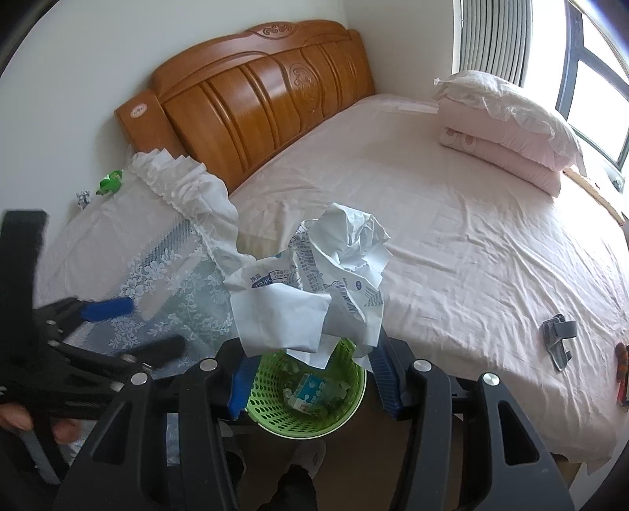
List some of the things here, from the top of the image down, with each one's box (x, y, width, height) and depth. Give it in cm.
1. wooden headboard: [116, 20, 258, 172]; 70.6 cm
2. white lace cloth: [35, 151, 219, 227]; 31.9 cm
3. green plastic basket: [246, 339, 120, 100]; 48.8 cm
4. white shoe: [289, 439, 37, 40]; 70.5 cm

